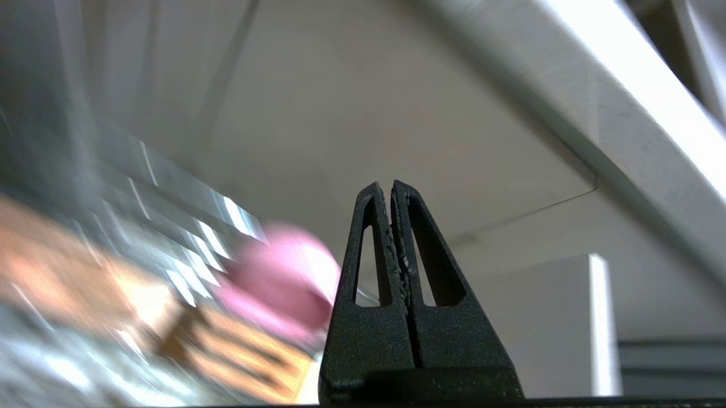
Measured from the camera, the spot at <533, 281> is ten inches away.
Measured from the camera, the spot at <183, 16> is twelve inches away.
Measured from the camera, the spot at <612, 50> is nine inches away.
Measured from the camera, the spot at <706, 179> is ten inches away.
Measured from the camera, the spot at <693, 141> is ten inches away.
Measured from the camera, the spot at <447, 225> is seventeen inches away.
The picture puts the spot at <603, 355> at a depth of eight inches.
